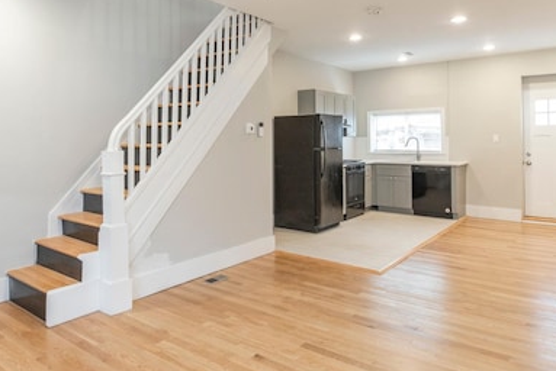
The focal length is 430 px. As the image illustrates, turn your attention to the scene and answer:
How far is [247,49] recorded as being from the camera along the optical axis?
4.29 meters

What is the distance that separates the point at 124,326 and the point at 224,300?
0.81 metres

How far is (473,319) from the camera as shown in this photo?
10.6 ft

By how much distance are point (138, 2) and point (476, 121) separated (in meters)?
5.47

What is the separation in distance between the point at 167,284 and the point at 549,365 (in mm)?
2576

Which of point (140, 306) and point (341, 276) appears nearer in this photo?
point (140, 306)

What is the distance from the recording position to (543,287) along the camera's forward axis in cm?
394

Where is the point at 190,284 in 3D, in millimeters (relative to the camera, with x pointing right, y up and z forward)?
(-764, -840, 3705)

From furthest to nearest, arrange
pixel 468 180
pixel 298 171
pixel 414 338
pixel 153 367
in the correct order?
pixel 468 180 > pixel 298 171 > pixel 414 338 > pixel 153 367

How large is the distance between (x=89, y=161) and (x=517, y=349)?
135 inches

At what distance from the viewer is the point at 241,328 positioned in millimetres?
2926

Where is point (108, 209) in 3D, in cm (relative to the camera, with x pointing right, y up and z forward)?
(-124, -17, 302)

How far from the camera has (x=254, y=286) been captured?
373 cm

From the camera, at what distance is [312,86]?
6.83 meters

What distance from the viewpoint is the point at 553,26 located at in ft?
16.8

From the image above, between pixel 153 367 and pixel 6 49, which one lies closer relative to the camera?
pixel 153 367

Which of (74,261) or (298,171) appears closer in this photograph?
(74,261)

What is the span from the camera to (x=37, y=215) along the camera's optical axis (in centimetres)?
336

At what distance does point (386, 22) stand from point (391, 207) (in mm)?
3495

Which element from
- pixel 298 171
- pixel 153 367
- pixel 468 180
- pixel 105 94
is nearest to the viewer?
pixel 153 367

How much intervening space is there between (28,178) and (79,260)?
2.89ft

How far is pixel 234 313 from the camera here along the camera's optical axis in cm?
316

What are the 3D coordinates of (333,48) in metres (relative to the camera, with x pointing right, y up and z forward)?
(0.76, 1.95, 5.98)
